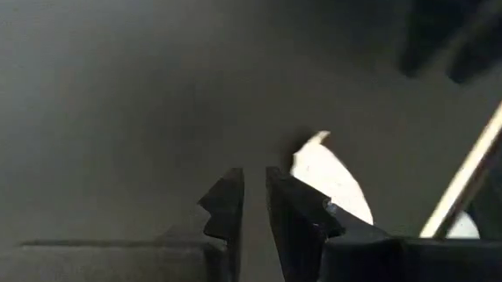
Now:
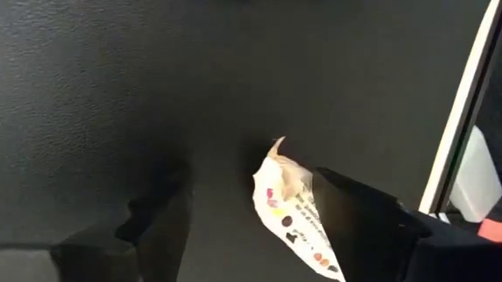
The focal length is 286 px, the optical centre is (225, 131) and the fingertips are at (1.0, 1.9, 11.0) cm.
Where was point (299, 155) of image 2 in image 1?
[337, 150]
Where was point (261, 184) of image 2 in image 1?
[302, 162]
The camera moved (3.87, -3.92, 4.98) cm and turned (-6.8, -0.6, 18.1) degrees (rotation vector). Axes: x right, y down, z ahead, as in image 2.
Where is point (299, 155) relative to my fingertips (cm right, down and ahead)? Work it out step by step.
Same point in image 1: (337, 150)
Lens distortion: small
With the camera's turn undone = (337, 150) rotated by (6.8, 0.6, -18.1) degrees = (336, 80)
Shift in y = 80 − 155 = -75 px
Pixels from centre = 80 − 131 = -51 px
Depth = (focal length × move down − pixels from centre × move ahead) / shift = (286 × (-3.92) − (-51) × 4.98) / (-75) = (-1121.12 − (-253.98)) / (-75) = -867.14 / (-75) = 11.6 cm
Right of the camera = (x − centre x) × depth / focal length = (299 − 225) × 11.6 / 286 = 3.0 cm
Down from the camera = (y − centre y) × depth / focal length = (155 − 131) × 11.6 / 286 = 1.0 cm
Offset = (right, down, depth) − fingertips = (3.0, 1.0, 11.6) − (1.0, 1.9, 11.0) = (2.0, -0.9, 0.6) cm
Is that point where the fingertips would close? maybe
